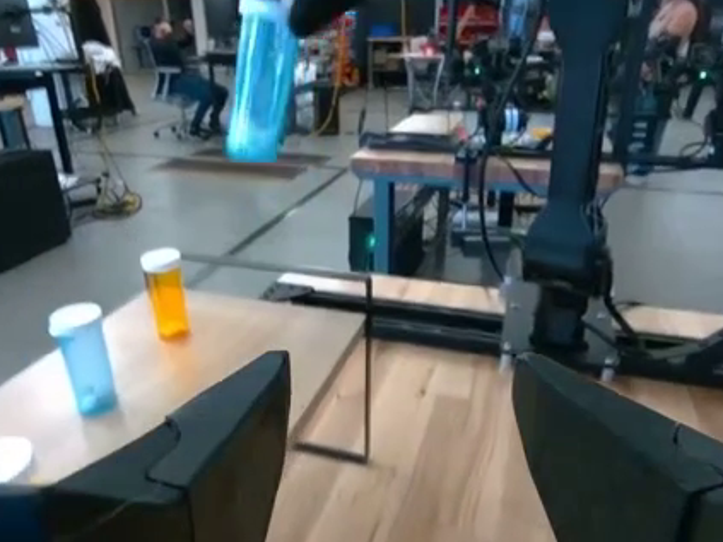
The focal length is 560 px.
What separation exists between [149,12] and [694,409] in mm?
6197

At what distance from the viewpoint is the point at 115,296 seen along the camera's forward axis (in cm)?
262.6

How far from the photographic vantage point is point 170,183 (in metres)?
4.479

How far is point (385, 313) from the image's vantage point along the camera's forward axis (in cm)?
71.7

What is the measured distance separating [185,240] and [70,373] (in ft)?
10.180

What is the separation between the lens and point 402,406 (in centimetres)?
55.9

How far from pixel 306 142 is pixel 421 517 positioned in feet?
17.657

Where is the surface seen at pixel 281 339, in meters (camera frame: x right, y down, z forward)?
(-0.058, 0.049, 0.396)

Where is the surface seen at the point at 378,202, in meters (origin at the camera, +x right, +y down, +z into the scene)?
(0.052, -0.206, 1.686)

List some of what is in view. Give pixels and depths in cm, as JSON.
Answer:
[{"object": "standing blue bottle", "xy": [82, 356], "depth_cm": 30.8}]

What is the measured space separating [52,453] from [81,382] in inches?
1.61

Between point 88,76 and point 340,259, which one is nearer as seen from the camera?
point 340,259

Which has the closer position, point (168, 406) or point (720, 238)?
point (168, 406)

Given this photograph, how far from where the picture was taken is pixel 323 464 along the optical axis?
483 millimetres

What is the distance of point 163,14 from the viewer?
5554mm

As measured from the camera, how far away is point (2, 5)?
142.38 inches

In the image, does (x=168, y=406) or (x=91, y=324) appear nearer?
(x=91, y=324)

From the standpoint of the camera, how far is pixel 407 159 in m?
1.636
